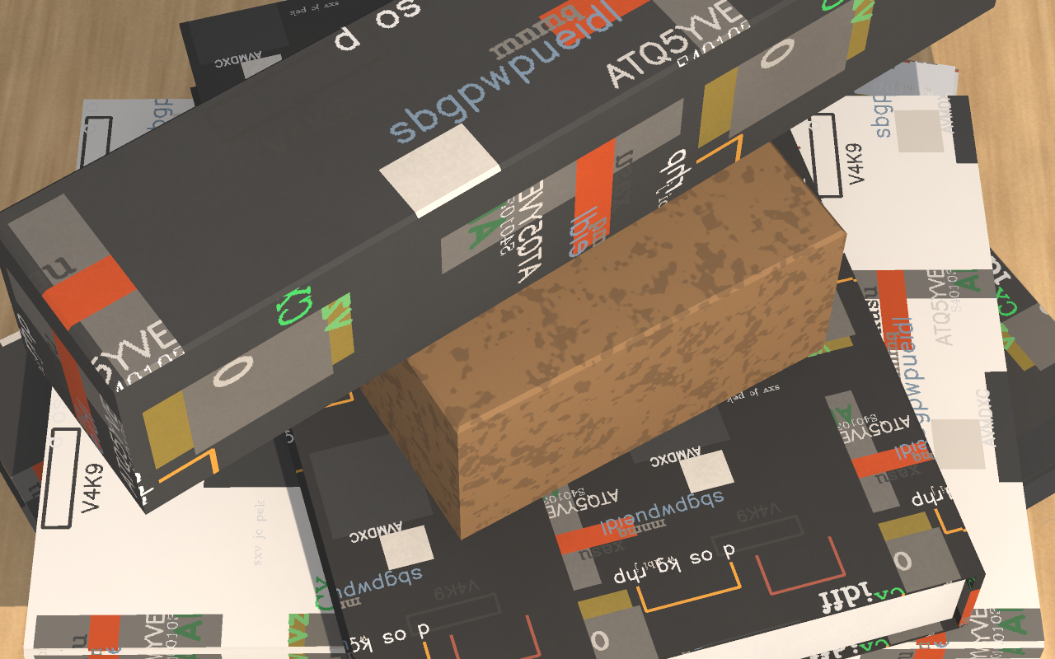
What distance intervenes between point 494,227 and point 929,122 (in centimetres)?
16.1

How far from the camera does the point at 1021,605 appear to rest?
1.571 feet

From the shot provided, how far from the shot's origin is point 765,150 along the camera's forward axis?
1.505 ft

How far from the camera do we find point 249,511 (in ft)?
1.604

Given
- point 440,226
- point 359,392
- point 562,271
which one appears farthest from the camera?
point 359,392

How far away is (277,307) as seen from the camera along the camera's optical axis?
1.288 ft

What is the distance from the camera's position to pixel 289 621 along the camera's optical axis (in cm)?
47.6

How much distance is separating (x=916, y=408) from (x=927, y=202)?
53mm

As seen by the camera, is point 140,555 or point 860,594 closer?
point 860,594

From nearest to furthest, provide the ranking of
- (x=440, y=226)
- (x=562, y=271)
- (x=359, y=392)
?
(x=440, y=226) → (x=562, y=271) → (x=359, y=392)

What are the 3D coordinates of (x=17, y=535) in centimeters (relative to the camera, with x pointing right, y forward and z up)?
(-11.4, 54.6, -4.6)

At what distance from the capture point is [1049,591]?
0.541 metres

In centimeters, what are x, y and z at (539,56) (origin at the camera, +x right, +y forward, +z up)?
(0.2, 41.8, 4.7)

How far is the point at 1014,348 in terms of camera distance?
0.534 metres

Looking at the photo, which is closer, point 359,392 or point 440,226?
point 440,226

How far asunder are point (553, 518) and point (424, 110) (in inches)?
3.62

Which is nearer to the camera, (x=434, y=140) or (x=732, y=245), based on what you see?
(x=434, y=140)

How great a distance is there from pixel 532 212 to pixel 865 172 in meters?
0.137

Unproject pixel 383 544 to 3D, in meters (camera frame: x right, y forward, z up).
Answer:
(-0.027, 0.459, -0.041)

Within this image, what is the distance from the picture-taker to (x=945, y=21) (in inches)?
18.44

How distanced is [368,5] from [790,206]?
0.124m

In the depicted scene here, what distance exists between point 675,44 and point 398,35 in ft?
0.157

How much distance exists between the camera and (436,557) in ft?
1.501
